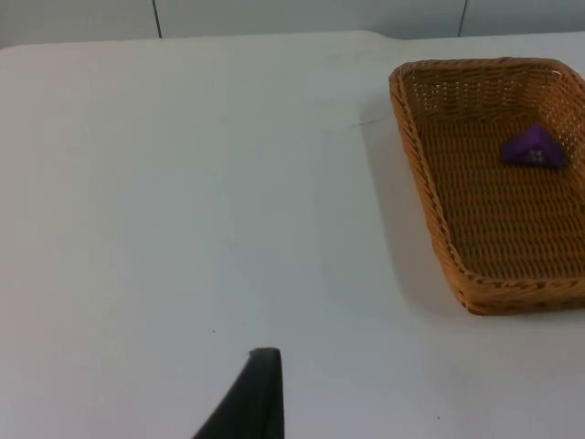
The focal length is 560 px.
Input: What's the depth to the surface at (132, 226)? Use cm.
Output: 53.4 cm
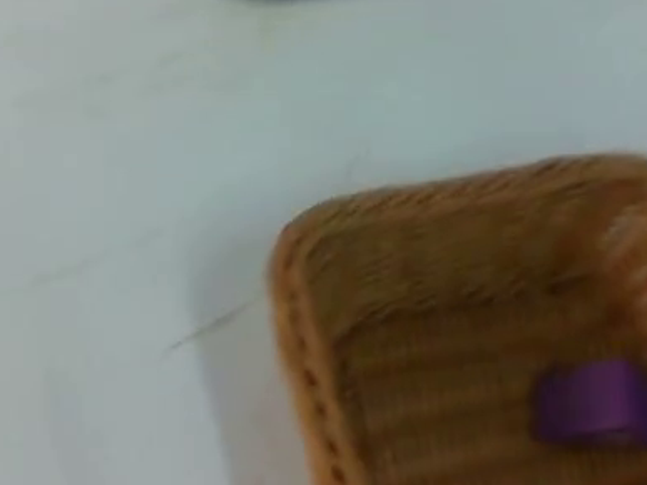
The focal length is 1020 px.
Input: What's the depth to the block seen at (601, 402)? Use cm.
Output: 42.8 cm
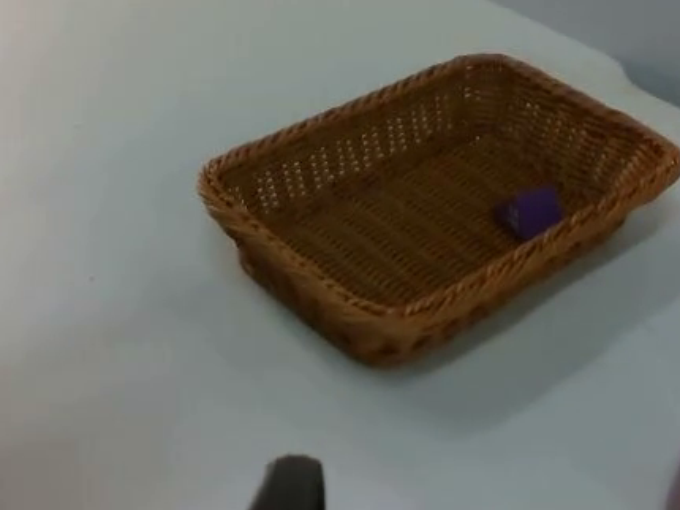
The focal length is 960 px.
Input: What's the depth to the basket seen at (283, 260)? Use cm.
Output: 56.0 cm
